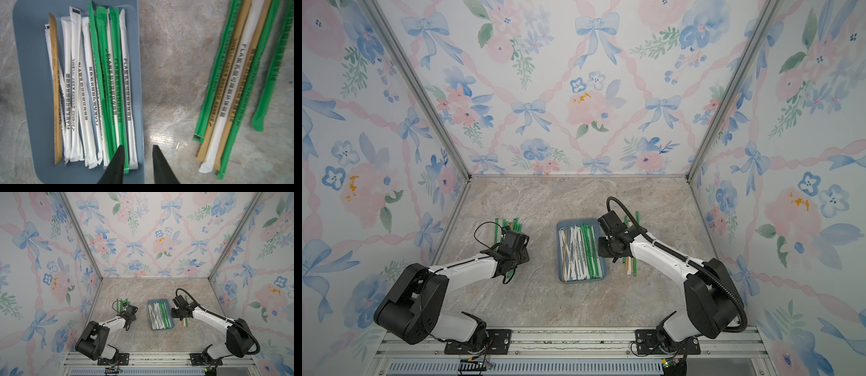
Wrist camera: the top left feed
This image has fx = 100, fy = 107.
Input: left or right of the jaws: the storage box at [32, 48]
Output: With respect to the fingers, the storage box at [32, 48] is located on the left.
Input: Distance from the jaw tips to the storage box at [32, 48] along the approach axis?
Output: The fingertips would draw even with the storage box at [32, 48] after a forward move of 11.4 cm.
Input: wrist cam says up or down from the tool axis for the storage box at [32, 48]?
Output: The gripper, to aim squarely at the storage box at [32, 48], must move in the image up.
